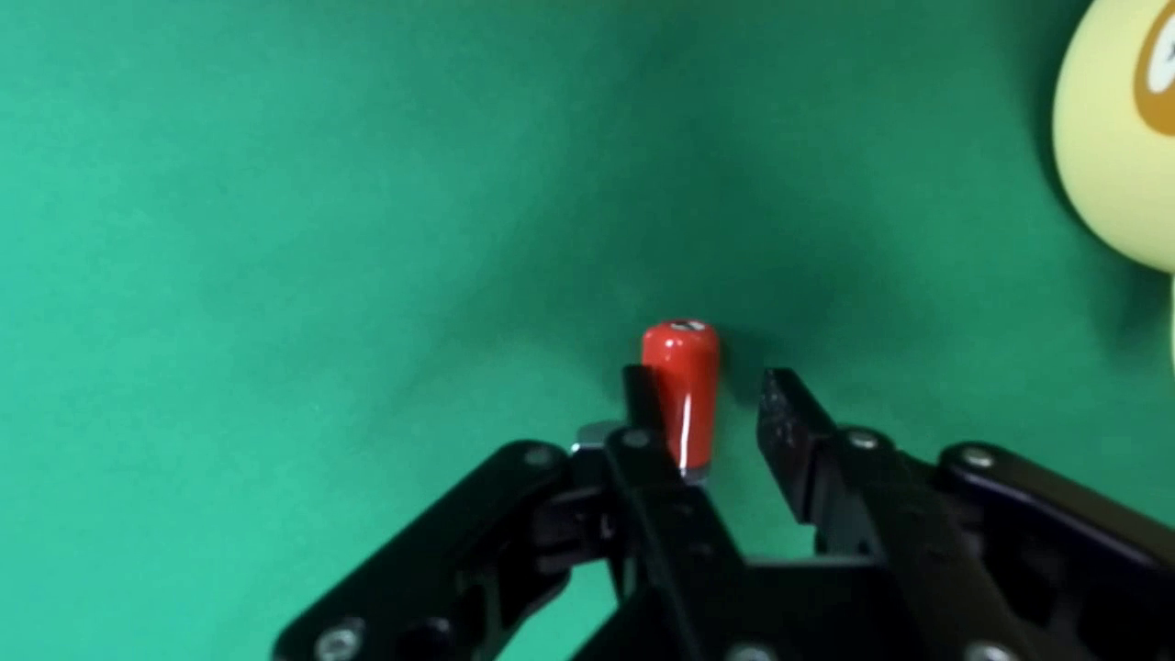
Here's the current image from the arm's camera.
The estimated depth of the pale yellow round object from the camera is 14 cm.
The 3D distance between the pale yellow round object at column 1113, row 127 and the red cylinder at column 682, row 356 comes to 10 cm.
